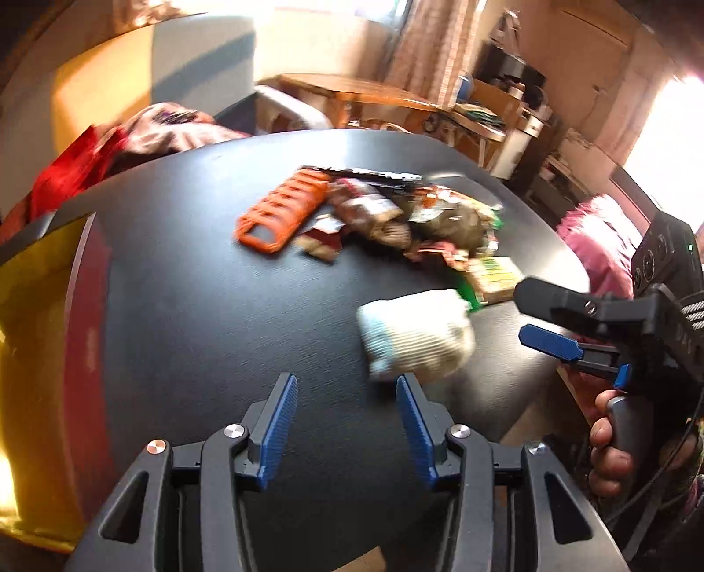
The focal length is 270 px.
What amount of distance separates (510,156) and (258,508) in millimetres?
2290

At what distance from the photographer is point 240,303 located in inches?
7.90

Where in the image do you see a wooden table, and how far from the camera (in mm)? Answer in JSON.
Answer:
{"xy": [352, 93], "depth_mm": 669}

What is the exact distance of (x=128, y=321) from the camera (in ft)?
0.556

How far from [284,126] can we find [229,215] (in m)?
1.121

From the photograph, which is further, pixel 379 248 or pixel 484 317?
pixel 379 248

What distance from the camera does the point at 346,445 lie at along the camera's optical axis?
0.507ft

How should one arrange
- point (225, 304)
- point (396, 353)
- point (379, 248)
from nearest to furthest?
1. point (396, 353)
2. point (225, 304)
3. point (379, 248)

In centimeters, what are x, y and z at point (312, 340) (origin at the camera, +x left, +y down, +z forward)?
(2.5, 2.4, 19.4)

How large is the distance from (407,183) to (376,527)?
294mm

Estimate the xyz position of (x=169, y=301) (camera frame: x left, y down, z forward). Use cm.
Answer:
(14.6, -0.5, 18.9)

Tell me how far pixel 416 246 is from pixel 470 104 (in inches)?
63.39

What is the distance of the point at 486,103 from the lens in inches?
51.87

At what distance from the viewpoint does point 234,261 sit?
0.224 m

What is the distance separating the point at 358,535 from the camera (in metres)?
0.120

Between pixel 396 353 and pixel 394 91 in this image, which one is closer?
pixel 396 353

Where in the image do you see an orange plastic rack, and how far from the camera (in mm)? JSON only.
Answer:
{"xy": [284, 211], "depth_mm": 247}

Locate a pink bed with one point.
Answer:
(603, 238)

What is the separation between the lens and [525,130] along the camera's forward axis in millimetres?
1273

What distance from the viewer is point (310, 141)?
406 millimetres
